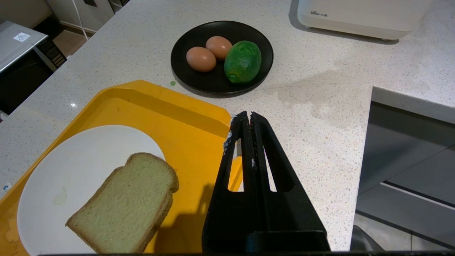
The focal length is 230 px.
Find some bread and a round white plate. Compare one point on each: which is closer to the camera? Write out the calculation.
Bread: at (128, 199), depth ~ 30.9 cm
Round white plate: at (81, 160), depth ~ 35.3 cm
Comparison: 30.9 < 35.3
Answer: bread
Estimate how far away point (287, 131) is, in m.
0.392
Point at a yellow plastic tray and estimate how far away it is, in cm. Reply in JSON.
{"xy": [177, 117], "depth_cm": 39.6}
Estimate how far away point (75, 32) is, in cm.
185.3
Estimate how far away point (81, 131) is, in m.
0.389
